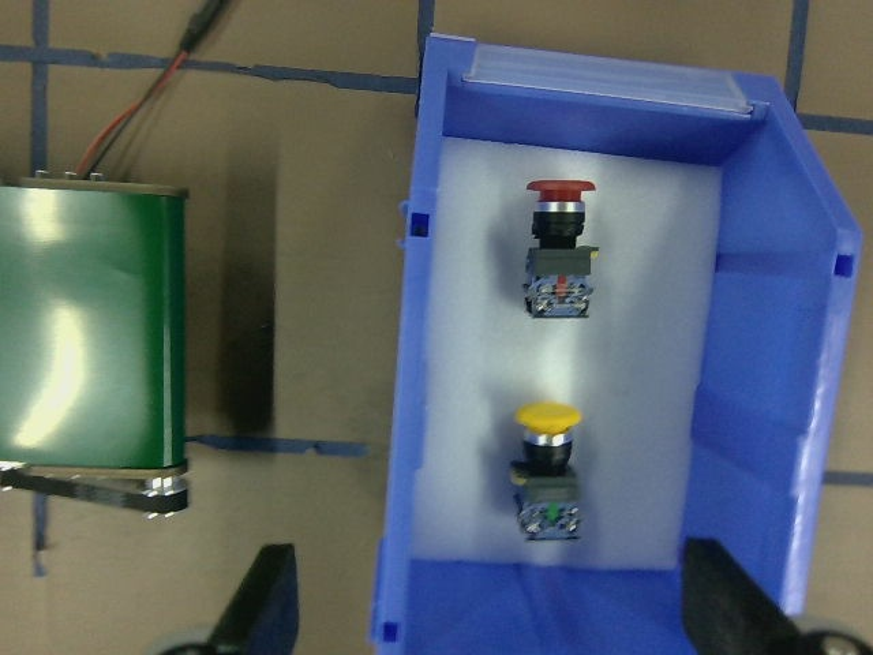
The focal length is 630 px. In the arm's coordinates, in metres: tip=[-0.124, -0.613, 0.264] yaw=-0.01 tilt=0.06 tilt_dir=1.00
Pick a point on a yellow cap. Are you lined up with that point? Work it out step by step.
Yellow cap: pixel (540, 416)
Spot straight below the gripper: (449, 405)
Gap right in the picture ~ 0.052 m
Gap up in the picture ~ -0.003 m
Picture right, in the arm's axes = (cos(yaw), sin(yaw)) = (cos(-0.01), sin(-0.01)) = (1.000, -0.010)
Picture up, in the arm's axes = (-sin(yaw), cos(yaw)) = (0.010, 1.000)
Move = gap right * picture right + gap up * picture up = 0.052 * (1.000, -0.010) + (-0.003) * (0.010, 1.000) = (0.052, -0.004) m
Goal = tip + move = (-0.124, -0.613) + (0.052, -0.004) = (-0.072, -0.617) m
Distance to move = sqrt(0.052**2 + (-0.004)**2) = 0.052 m
Lined up (within 0.02 m)? 0.052 >= 0.02, so no
